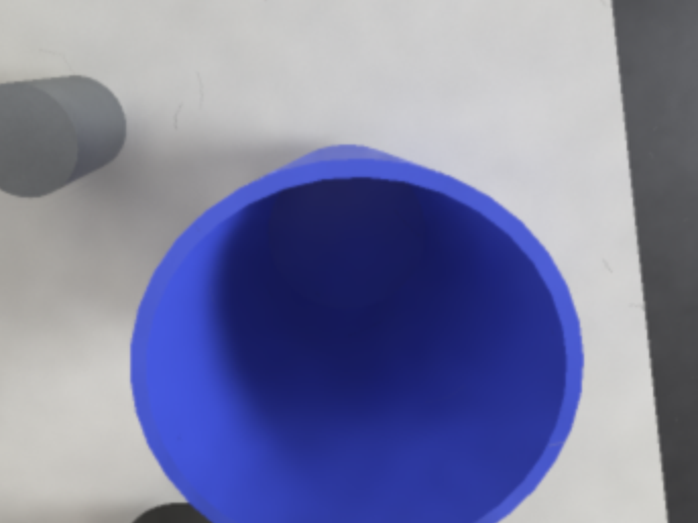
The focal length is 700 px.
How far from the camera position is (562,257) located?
240 millimetres

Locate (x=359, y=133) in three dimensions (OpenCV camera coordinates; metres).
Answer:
(0.003, -0.040, 0.227)

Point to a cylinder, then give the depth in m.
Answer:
(43, 133), 0.180 m

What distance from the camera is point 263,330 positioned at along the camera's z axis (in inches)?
7.86

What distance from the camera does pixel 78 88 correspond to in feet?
0.654

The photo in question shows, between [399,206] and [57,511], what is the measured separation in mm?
179

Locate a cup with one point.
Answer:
(357, 361)

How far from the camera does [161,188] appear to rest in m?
0.230

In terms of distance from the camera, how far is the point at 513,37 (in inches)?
8.64

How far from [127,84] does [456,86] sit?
103 mm

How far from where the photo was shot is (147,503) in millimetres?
266

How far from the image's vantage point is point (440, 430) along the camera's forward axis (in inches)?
6.51

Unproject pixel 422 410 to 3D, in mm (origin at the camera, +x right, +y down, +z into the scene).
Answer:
(18, 38, 176)

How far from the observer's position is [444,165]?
23.0 centimetres
